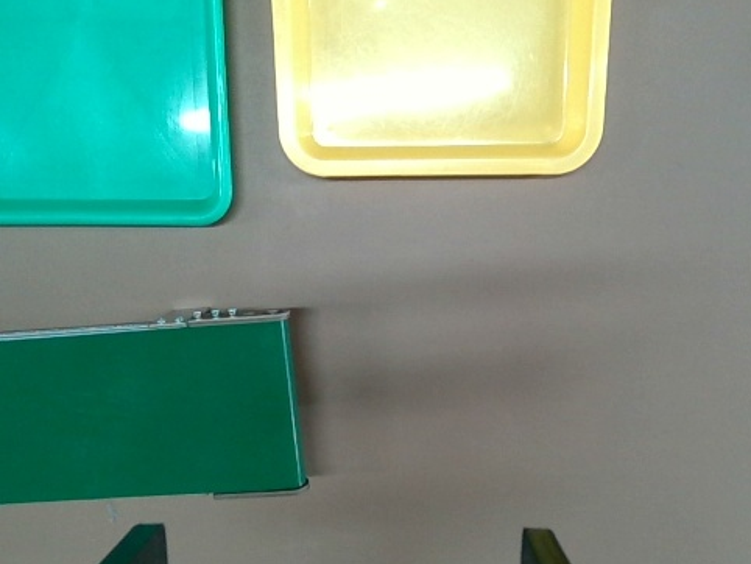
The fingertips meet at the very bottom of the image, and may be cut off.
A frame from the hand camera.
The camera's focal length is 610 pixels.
The yellow tray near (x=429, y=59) lies ahead of the gripper tips, along the gripper axis, by 0.369 m.
Lining my fingers up with the yellow tray takes a sideways move of 0.047 m right.
To bring the jaws onto the yellow tray vertically in the wrist view, the gripper should travel 0.240 m up.
